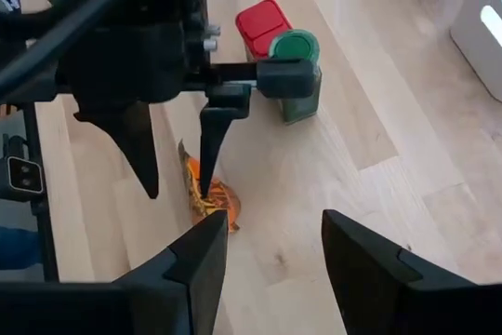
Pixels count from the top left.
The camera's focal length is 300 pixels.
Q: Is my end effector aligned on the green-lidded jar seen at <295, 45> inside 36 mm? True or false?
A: false
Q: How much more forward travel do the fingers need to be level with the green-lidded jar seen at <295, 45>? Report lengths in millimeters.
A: about 190 mm
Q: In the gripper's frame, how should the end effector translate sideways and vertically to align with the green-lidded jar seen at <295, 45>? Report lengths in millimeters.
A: 32 mm right and 65 mm up
